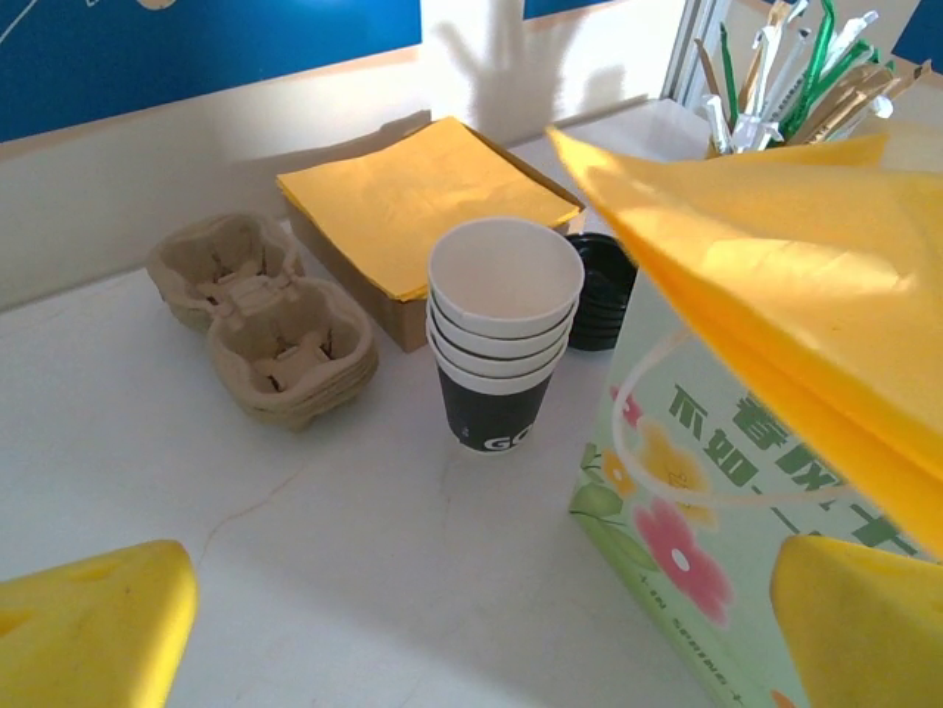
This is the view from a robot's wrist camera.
> Please report the distance between the lens and the brown box at (x=401, y=317). In centimeters, please.
45.5
> What's the minimum gripper opening that fits around the brown cardboard cup carrier at (x=292, y=347)? In centimeters, please.
9.1
> How far is the brown cardboard cup carrier at (x=292, y=347) from me, looking through this camera? In centimeters, please.
44.9
